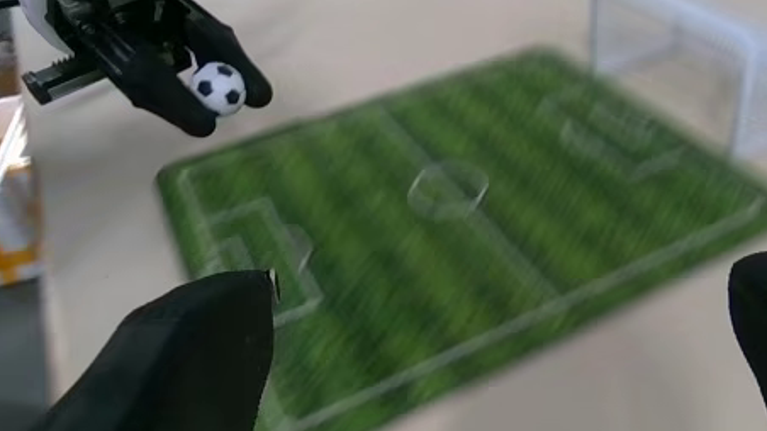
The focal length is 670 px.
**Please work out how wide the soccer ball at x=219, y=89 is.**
2.2 centimetres

